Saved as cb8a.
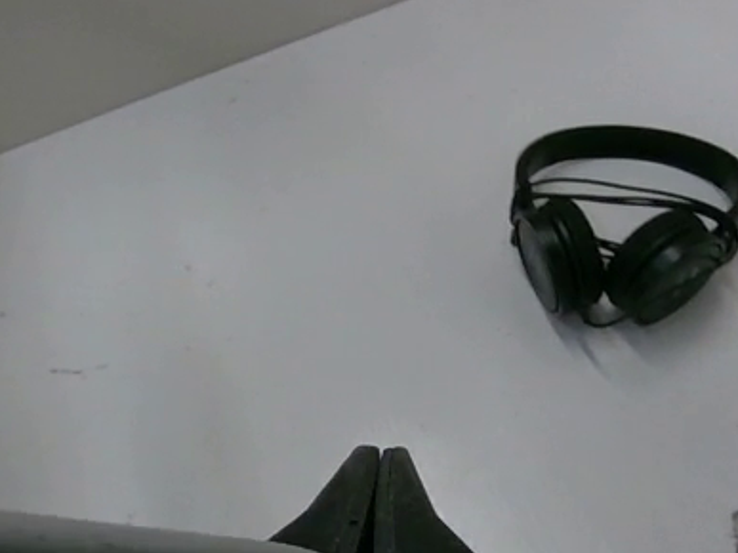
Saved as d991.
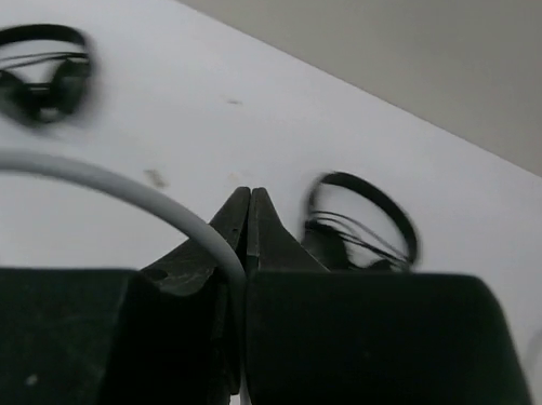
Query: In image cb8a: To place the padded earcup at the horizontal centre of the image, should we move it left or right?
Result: left
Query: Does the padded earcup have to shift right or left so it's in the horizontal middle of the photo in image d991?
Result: right
